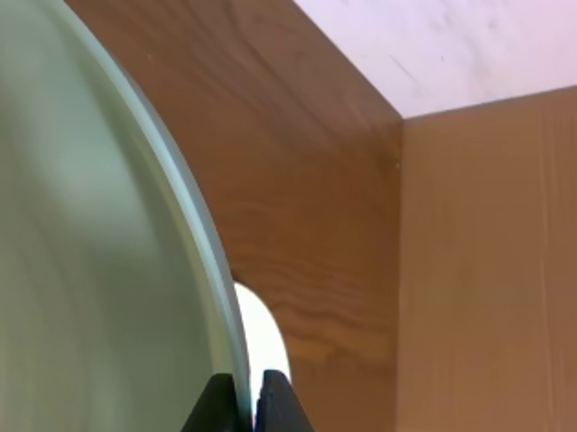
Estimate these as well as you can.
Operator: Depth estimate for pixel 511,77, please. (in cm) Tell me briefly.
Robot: The camera is separated from pixel 511,77 by 72.7 cm.
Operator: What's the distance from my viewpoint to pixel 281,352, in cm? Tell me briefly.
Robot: Pixel 281,352 has a depth from the camera of 51.9 cm.
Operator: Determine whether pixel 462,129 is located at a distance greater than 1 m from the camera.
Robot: no
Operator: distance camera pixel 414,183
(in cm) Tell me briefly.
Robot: The range from the camera to pixel 414,183 is 79.9 cm.
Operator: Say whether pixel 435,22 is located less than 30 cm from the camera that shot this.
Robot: no
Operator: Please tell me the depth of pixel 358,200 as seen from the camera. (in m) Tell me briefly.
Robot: Pixel 358,200 appears at a camera distance of 0.699 m.
